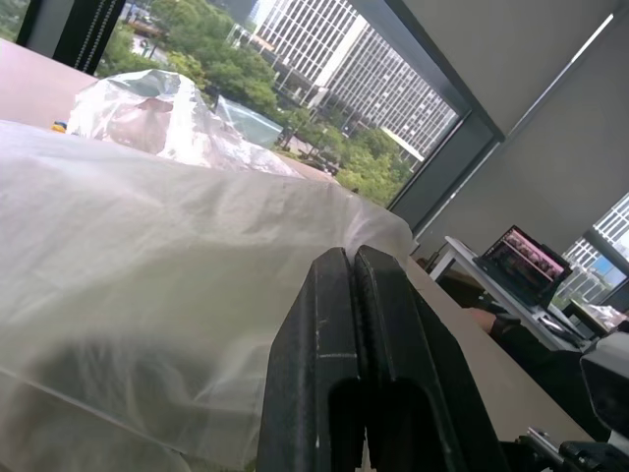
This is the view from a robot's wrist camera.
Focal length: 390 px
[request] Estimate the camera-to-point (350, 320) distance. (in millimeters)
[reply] 67 mm
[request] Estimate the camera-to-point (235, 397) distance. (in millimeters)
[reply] 85 mm
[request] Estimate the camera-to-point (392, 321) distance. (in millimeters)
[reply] 67 mm
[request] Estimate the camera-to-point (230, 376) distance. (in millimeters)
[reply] 88 mm
